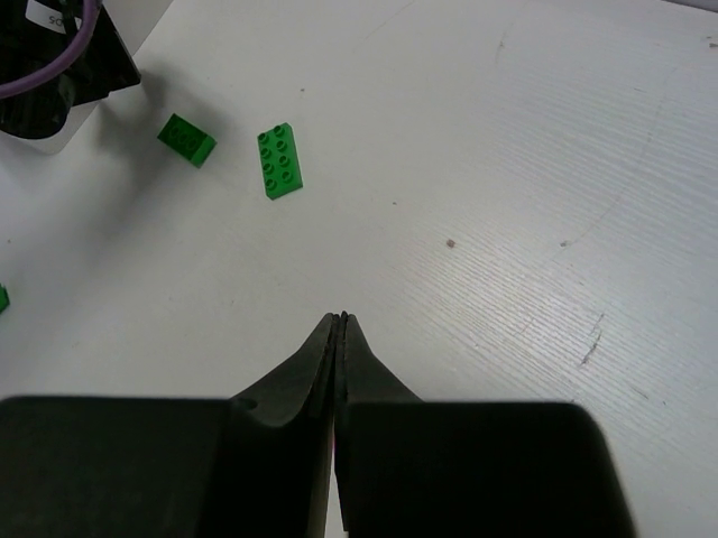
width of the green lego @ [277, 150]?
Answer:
approximately 3.3cm
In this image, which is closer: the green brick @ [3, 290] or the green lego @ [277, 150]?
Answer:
the green lego
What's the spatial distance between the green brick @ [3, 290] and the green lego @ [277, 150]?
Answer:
approximately 37.5cm
